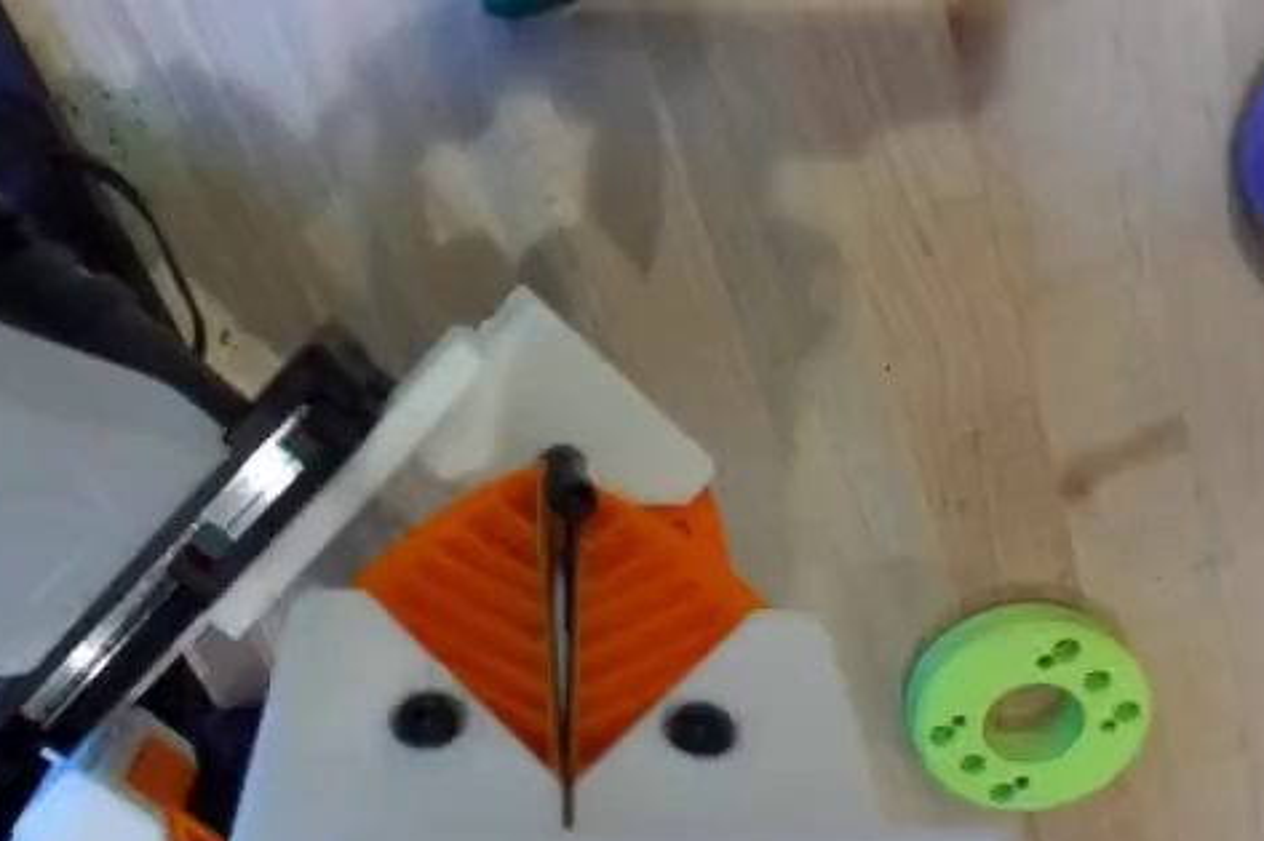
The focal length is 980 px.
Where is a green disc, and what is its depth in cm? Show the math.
Location: (1027, 690)
Edges: (921, 759), (1129, 655)
Apparent size = sqrt((1129 - 921)^2 + (759 - 655)^2) = 233 px
Real size: about 8.6 cm
Distance from the camera = focal length * real size / apparent size = 980 * 8.6 / 233 = 36.2 cm
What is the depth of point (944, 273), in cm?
33.6
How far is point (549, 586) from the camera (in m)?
0.166
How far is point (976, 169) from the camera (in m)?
0.323
